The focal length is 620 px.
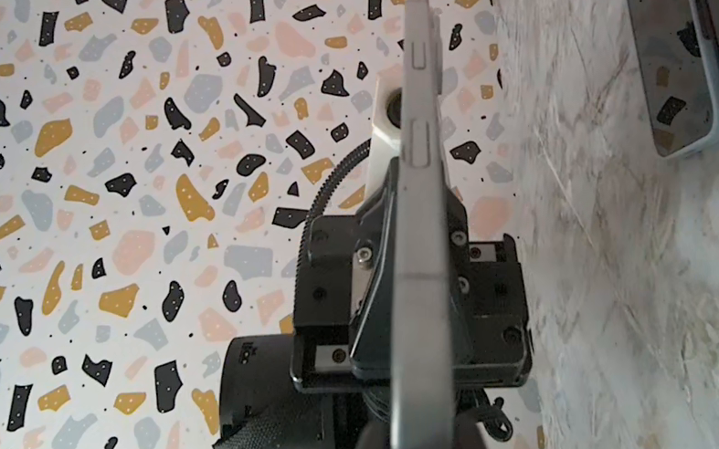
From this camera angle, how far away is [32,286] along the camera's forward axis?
925 mm

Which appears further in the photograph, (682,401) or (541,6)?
(541,6)

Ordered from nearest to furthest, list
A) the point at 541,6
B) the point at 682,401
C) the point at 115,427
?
1. the point at 682,401
2. the point at 541,6
3. the point at 115,427

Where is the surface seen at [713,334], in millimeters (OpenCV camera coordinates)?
(182, 51, 313)

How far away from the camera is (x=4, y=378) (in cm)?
91.5

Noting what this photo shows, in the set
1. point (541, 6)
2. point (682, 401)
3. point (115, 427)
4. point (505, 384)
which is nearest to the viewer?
point (505, 384)

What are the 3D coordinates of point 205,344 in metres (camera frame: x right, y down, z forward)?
(-0.201, 0.140, 0.895)

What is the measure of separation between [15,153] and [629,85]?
2.881ft

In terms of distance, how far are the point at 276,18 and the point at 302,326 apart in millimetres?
747

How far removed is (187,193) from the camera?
91.7cm

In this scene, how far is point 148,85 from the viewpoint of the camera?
0.94 metres

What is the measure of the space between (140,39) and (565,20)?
68.6 cm

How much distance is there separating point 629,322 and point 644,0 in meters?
0.22

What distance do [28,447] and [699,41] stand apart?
92.1 centimetres

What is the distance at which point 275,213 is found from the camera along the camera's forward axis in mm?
902

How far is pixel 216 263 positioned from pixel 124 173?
186 mm

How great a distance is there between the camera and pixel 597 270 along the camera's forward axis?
1.608 ft

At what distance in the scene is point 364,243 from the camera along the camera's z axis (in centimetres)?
26.9

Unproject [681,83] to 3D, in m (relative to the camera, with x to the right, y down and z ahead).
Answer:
(0.163, -0.066, 0.287)

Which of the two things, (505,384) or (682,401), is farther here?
(682,401)

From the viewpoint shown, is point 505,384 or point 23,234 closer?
point 505,384

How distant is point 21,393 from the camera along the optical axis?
0.91m

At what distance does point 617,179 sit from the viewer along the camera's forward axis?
42.0 centimetres
